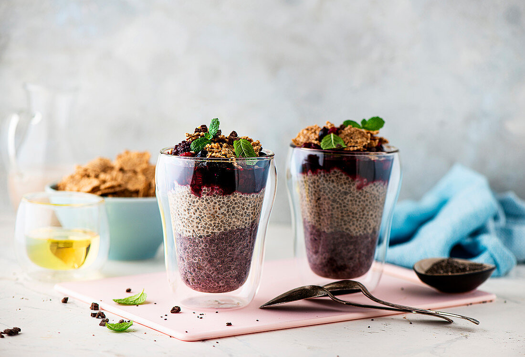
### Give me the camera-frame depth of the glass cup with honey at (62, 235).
0.707 m

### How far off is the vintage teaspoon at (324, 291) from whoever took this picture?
0.642 m

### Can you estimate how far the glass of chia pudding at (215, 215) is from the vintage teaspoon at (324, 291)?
0.104 m

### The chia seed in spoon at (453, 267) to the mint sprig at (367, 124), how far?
0.150 m

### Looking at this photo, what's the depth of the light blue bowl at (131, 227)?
0.767 m

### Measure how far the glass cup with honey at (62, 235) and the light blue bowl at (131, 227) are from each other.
0.077 m

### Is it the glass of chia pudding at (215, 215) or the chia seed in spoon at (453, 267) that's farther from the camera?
the chia seed in spoon

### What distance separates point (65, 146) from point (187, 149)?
0.298 m

